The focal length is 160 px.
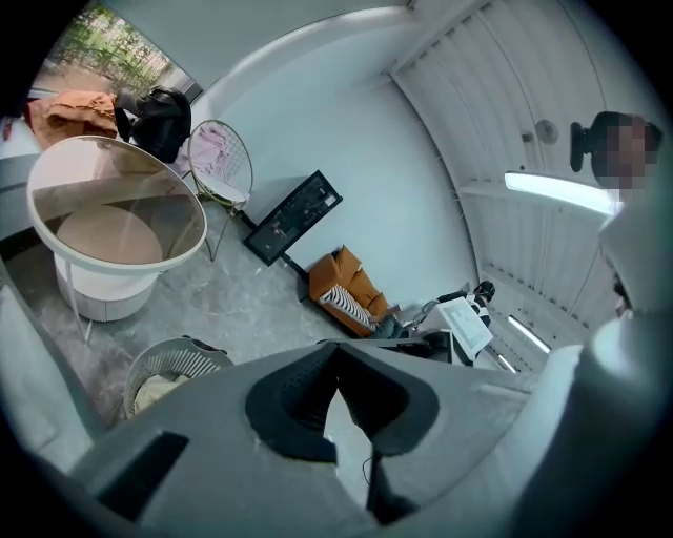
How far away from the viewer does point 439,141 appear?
168.3cm

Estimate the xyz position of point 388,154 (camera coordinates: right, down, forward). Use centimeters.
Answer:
(67.8, -147.7, 177.1)

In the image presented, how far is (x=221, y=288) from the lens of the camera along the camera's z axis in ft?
2.995

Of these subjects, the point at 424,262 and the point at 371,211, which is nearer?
the point at 371,211

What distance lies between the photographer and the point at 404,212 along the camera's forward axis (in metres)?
2.141

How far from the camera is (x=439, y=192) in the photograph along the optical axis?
83.40 inches

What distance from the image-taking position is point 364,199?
1966 millimetres

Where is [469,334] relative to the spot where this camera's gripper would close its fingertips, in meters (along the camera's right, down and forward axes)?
(0.131, 0.017, 0.020)

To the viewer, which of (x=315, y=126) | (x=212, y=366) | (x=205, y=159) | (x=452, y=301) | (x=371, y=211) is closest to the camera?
(x=452, y=301)

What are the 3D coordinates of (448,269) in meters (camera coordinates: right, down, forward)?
(2.218, 0.047, 2.772)

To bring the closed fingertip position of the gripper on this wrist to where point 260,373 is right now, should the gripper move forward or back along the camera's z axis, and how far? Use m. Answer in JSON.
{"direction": "back", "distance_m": 0.048}

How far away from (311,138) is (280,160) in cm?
45.3

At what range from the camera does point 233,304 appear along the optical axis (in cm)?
92.7

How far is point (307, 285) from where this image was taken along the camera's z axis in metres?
2.177

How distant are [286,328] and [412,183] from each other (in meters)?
2.399

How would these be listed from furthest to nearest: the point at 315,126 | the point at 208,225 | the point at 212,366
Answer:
the point at 315,126 → the point at 208,225 → the point at 212,366

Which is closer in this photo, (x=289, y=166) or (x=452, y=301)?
(x=452, y=301)

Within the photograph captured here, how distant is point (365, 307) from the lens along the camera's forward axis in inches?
92.95

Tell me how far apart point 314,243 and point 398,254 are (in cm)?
129.8

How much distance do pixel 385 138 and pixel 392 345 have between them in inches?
94.43

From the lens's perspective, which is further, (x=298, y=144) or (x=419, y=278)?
(x=419, y=278)

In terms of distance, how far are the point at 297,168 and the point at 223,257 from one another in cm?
130.7

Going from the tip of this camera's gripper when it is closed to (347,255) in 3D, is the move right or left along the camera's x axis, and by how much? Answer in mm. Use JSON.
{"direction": "right", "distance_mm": 137}

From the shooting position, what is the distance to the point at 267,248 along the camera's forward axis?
1.590 m

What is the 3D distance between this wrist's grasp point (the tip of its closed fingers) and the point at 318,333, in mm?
1621

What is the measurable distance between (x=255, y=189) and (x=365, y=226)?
1.498m

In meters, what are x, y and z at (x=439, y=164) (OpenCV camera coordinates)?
(1.569, -1.584, 1.932)
